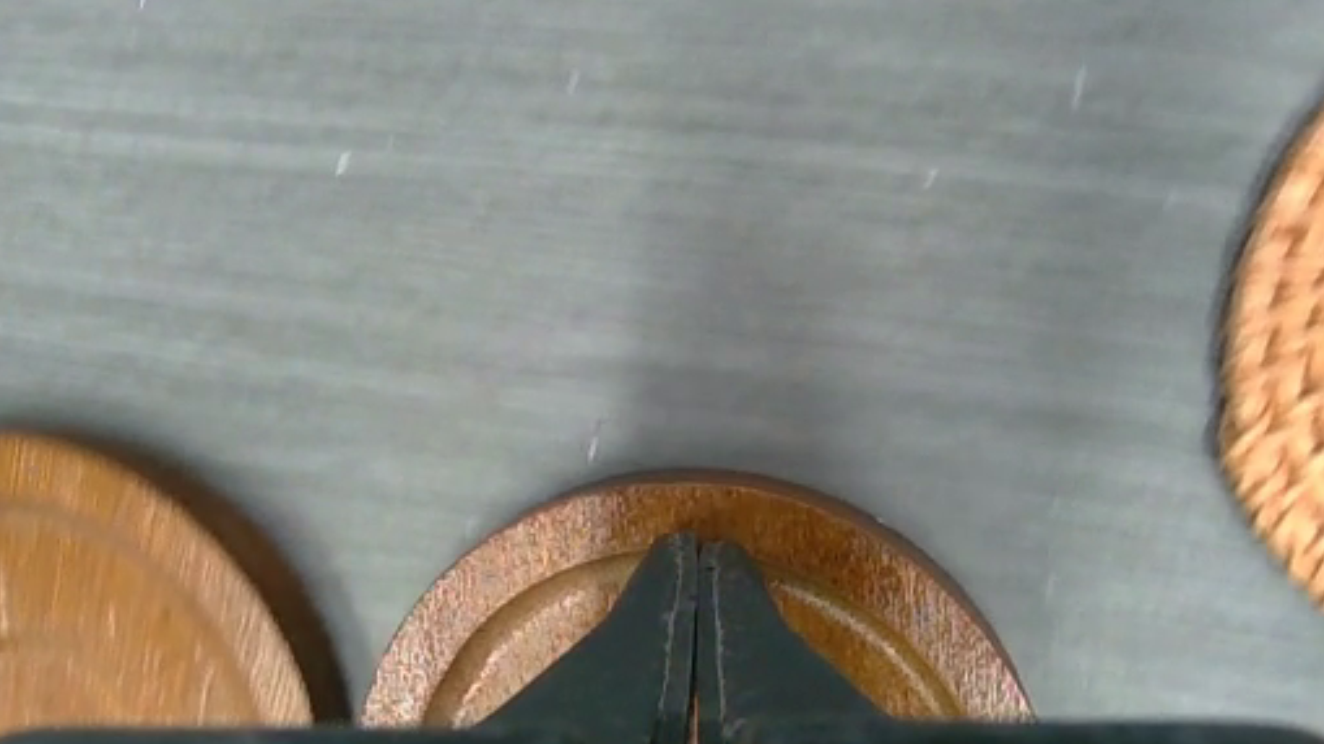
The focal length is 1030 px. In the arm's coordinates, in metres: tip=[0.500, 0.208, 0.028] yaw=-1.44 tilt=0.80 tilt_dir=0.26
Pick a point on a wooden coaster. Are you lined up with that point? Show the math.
Wooden coaster: pixel (63, 594)
Where the gripper would land if lowered vertically: (707, 544)
Error right in the picture ≈ -0.107 m
Error up in the picture ≈ -0.010 m
Picture right, in the arm's axes = (cos(yaw), sin(yaw)) = (cos(-1.44), sin(-1.44)) = (0.130, -0.991)
Picture up, in the arm's axes = (-sin(yaw), cos(yaw)) = (0.991, 0.130)
Move = error right * picture right + error up * picture up = -0.107 * (0.130, -0.991) + (-0.010) * (0.991, 0.130) = (-0.024, 0.105) m
New position = tip + move = (0.500, 0.208) + (-0.024, 0.105) = (0.476, 0.313) m
Length of the move = sqrt((-0.024)^2 + 0.105^2) = 0.108 m
Lined up (within 0.02 m)? 0.108 >= 0.02, so no
